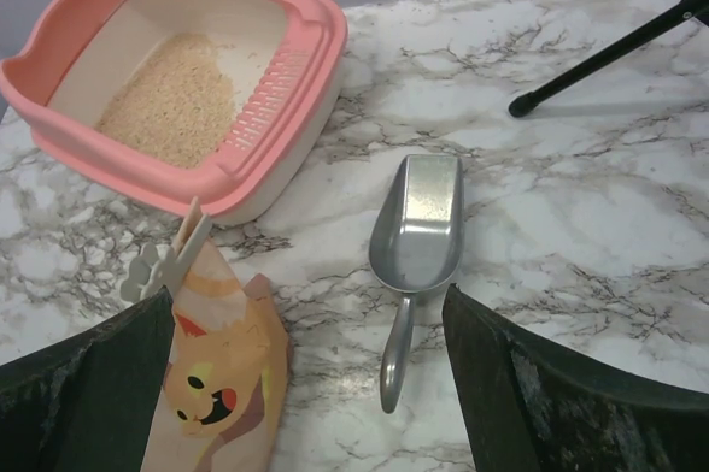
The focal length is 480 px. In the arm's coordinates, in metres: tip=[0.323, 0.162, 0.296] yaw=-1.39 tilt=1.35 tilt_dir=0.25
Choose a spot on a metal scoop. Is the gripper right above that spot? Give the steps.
Metal scoop: pixel (415, 247)
Where the gripper would land: (429, 411)
Gap right in the picture ≈ 0.003 m
Gap up in the picture ≈ 0.146 m
Picture right, in the arm's axes = (cos(yaw), sin(yaw)) = (cos(-1.39), sin(-1.39)) = (0.180, -0.984)
Picture up, in the arm's axes = (-sin(yaw), cos(yaw)) = (0.984, 0.180)
Move = gap right · picture right + gap up · picture up = 0.003 · (0.180, -0.984) + 0.146 · (0.984, 0.180) = (0.144, 0.023) m
Goal = tip + move = (0.323, 0.162) + (0.144, 0.023) = (0.467, 0.185) m
Length of the move = √(0.144² + 0.023²) = 0.146 m
Lined up (within 0.02 m)? 0.146 ≥ 0.02, so no
